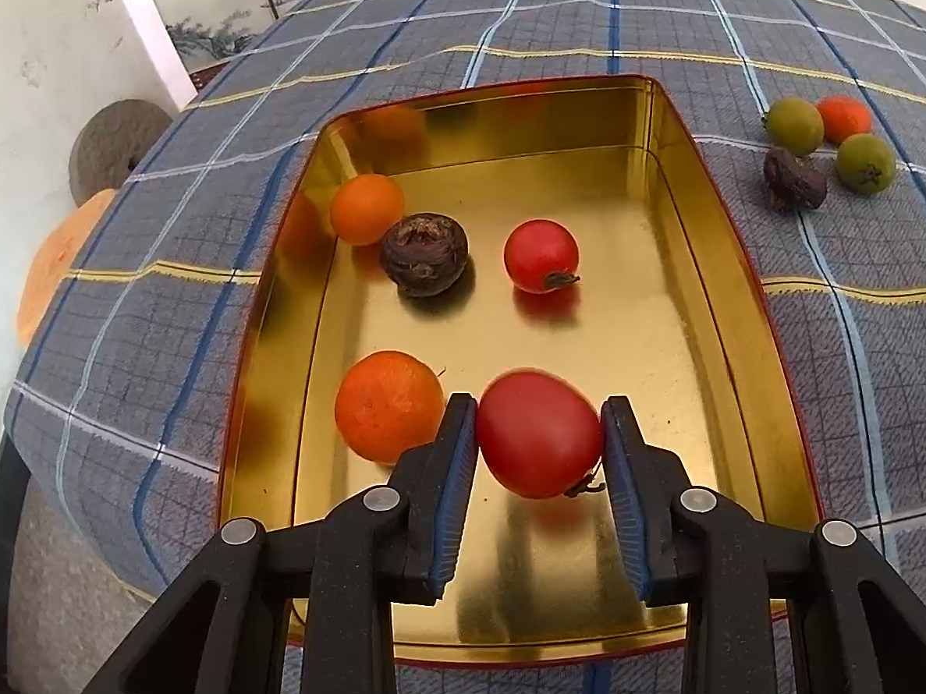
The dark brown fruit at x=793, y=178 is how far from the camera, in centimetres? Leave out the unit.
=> 20.6
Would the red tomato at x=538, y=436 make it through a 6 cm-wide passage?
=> Yes
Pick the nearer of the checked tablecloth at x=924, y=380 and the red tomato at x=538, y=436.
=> red tomato
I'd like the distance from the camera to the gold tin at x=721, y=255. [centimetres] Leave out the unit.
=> 17.5
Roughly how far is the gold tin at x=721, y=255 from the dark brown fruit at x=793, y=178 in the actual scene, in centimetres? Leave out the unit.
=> 7.4
